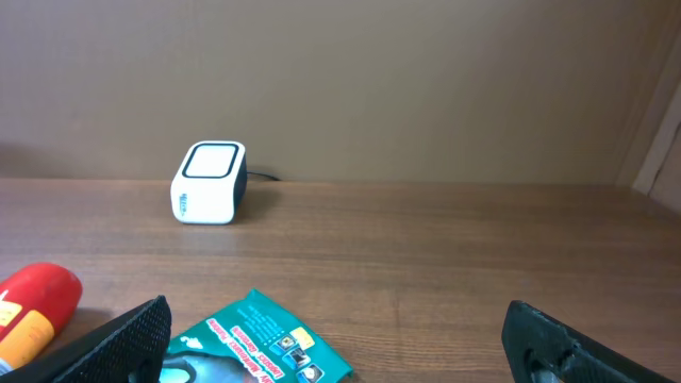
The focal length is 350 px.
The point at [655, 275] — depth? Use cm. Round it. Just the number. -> 40
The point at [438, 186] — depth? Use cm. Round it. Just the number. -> 62
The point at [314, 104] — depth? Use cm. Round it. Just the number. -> 58
